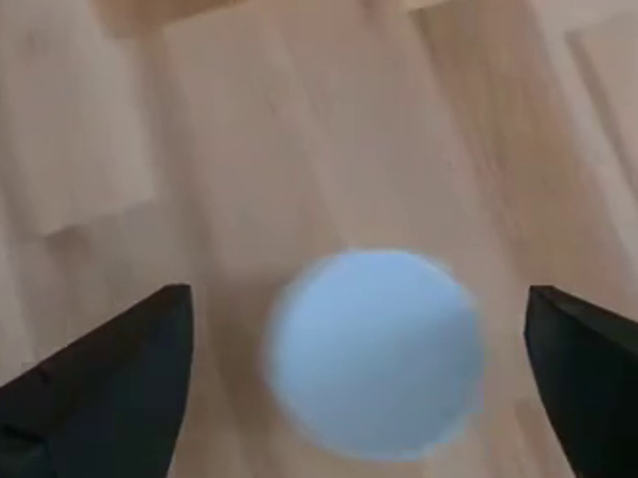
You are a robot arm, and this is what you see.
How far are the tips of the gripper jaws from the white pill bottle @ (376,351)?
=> 0.8cm
